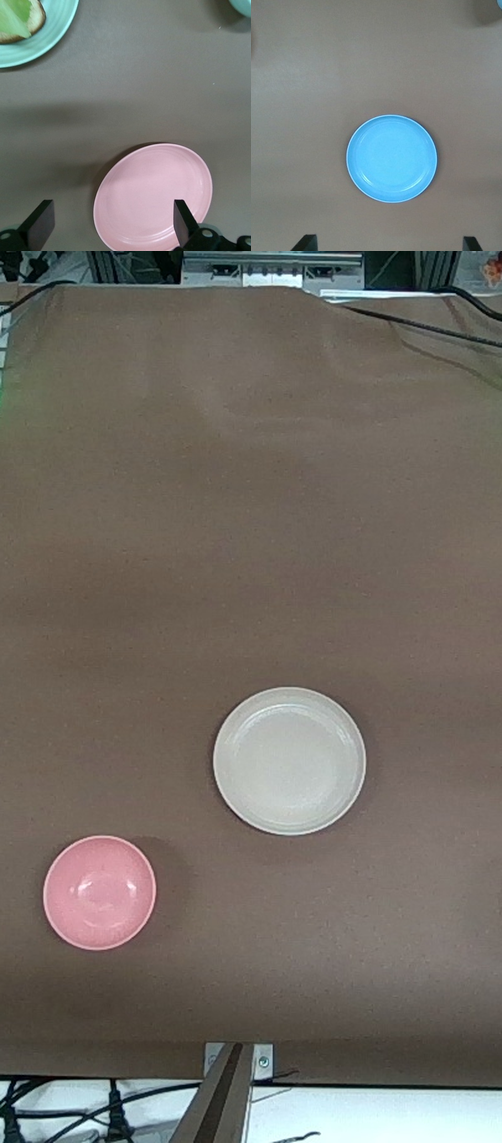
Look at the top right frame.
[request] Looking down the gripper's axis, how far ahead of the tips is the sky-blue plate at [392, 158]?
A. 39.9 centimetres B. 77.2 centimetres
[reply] A. 39.9 centimetres
